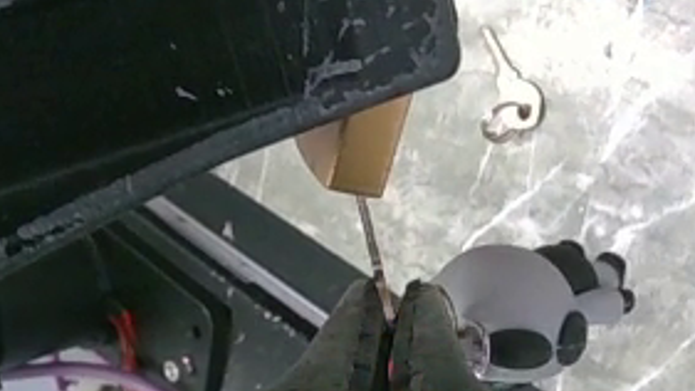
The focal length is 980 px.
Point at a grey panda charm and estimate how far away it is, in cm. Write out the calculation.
Position in the image: (525, 303)
Opposite edges: (518, 249), (570, 363)
Span in the image = sqrt((570 - 518)^2 + (363 - 249)^2) = 125 px
True span: about 2.2 cm
Distance from the camera = focal length * true span / span in the image = 980 * 2.2 / 125 = 17.2 cm
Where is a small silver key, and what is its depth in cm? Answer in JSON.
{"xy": [520, 110], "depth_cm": 30.1}
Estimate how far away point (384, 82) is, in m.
0.109
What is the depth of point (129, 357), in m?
0.468
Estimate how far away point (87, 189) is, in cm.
9.9
